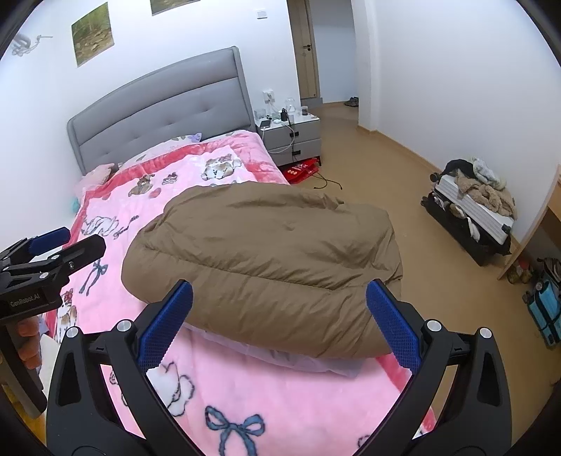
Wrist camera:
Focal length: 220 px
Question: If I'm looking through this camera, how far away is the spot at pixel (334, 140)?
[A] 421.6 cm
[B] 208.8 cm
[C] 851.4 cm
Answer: B

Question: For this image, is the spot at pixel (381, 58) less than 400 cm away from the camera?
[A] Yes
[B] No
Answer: A

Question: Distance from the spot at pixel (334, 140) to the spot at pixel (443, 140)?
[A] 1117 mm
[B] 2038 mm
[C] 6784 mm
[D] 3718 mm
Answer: A

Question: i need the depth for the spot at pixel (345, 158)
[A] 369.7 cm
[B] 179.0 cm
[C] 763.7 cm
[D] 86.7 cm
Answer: B

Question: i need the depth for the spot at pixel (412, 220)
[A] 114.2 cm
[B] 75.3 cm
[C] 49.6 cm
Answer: A

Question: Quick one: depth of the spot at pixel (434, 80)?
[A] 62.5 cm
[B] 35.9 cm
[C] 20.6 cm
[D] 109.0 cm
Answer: D

